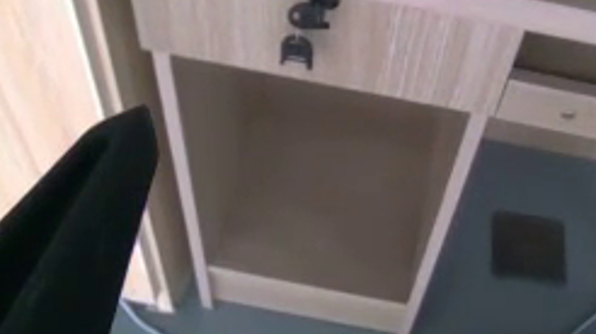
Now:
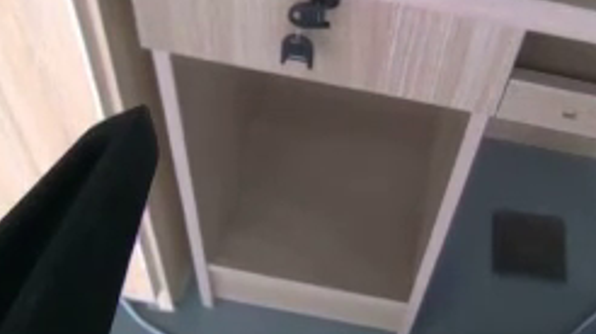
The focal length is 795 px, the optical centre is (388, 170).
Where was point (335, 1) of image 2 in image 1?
[334, 2]
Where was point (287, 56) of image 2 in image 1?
[286, 57]
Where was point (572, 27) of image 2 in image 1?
[570, 28]
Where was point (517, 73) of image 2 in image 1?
[515, 74]
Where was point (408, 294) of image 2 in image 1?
[407, 295]
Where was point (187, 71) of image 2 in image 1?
[187, 72]
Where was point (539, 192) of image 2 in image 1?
[538, 193]
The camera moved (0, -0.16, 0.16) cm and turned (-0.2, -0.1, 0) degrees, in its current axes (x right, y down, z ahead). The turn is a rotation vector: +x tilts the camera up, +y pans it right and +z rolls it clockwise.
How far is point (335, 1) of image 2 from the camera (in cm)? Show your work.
In image 1: (334, 2)
Lens distortion: small
Without the rotation = (334, 2) rotated by (0.2, 0.1, 0) degrees = (335, -1)
Disparity in y = -1 - 1 = -2 px, too small to triangulate
Depth ≈ 55.1 cm
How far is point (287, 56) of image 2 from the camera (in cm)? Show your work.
In image 1: (286, 57)
Lens distortion: small
Without the rotation = (286, 57) rotated by (0.2, 0.1, 0) degrees = (287, 54)
Disparity in y = 54 - 56 = -2 px, too small to triangulate
Depth ≈ 58.1 cm
